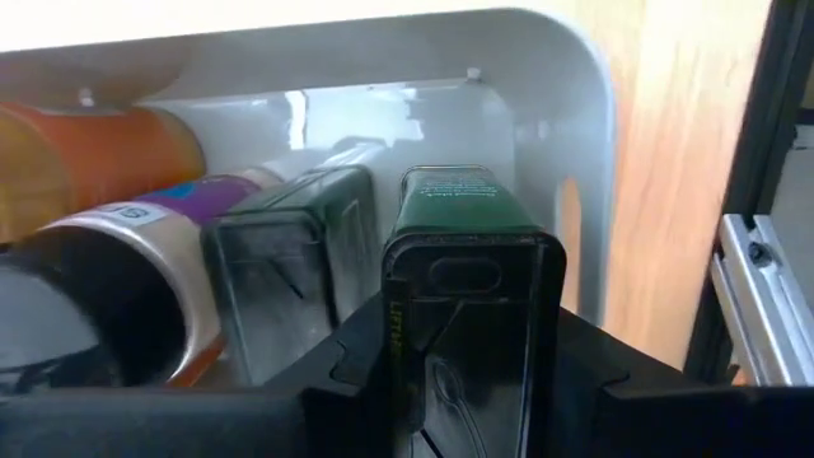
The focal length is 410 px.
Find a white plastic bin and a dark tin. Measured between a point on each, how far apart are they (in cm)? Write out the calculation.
White plastic bin: pixel (473, 87), depth ≈ 16.1 cm
Dark tin: pixel (473, 266), depth ≈ 7.1 cm
Difference across the image ≈ 6.4 cm
Depth difference = 16.1 − 7.1 = 9.0 cm
Total distance = √(difference across the image² + depth difference²) = √(6.4² + 9.0²) = 11.0 cm
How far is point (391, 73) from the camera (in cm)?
14.6
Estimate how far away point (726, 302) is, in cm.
16.6
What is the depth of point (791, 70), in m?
0.154
